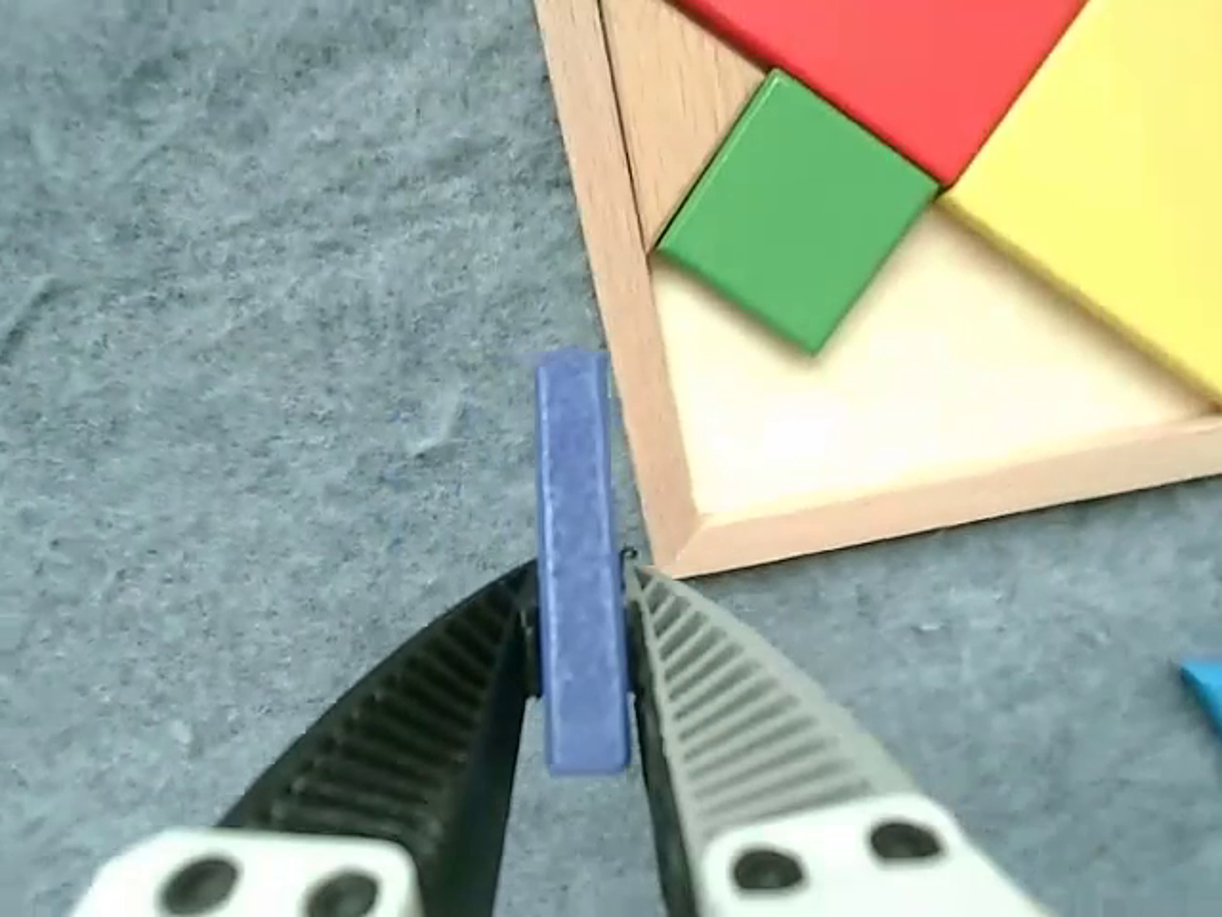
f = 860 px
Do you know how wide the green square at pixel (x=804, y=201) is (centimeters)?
I'd put it at 3.4 cm.

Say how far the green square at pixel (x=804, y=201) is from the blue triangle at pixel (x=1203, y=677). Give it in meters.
Close to 0.124 m.

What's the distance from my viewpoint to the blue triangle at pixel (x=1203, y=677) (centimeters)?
The depth is 17.2 cm.

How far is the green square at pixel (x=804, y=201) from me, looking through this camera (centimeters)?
The green square at pixel (x=804, y=201) sits about 14.9 cm away.

